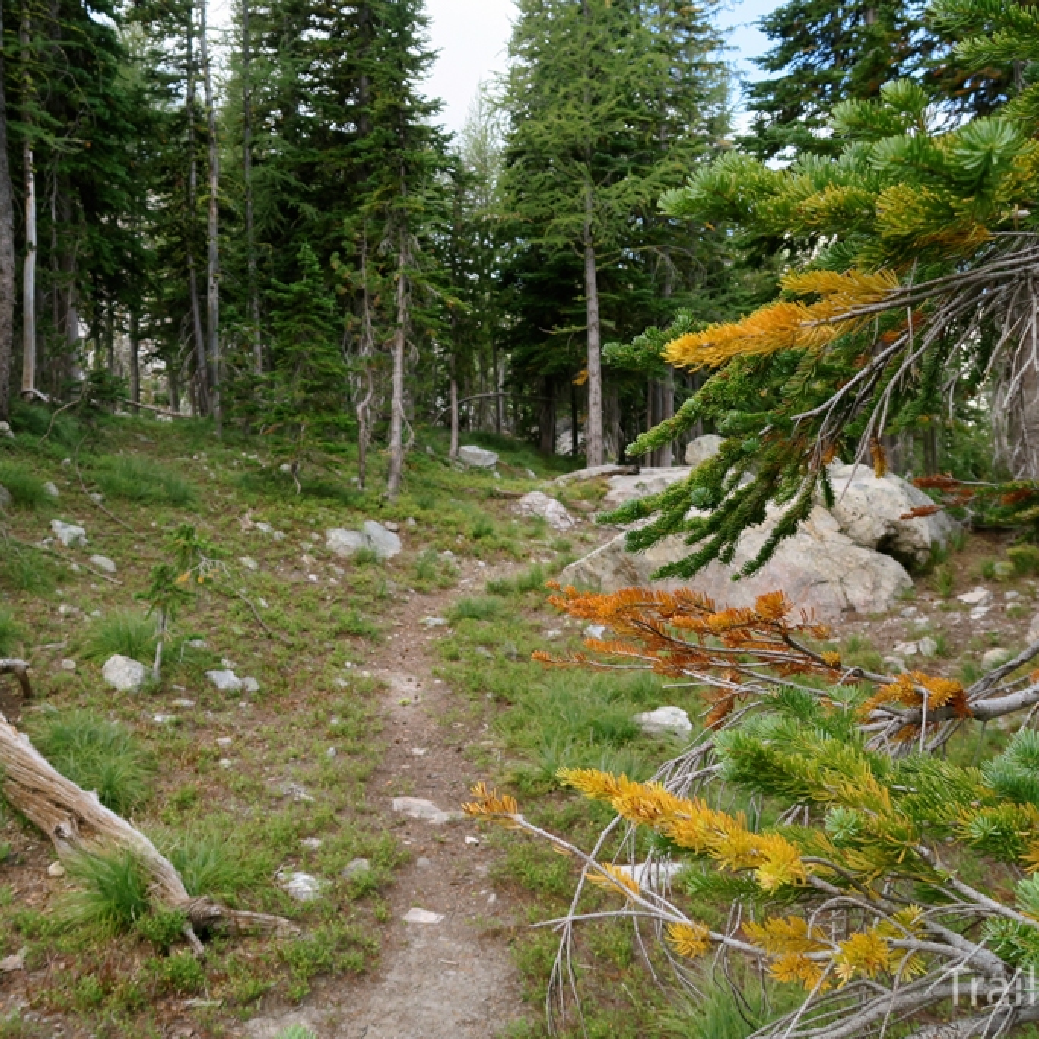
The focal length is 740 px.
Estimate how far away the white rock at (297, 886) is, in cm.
494.5
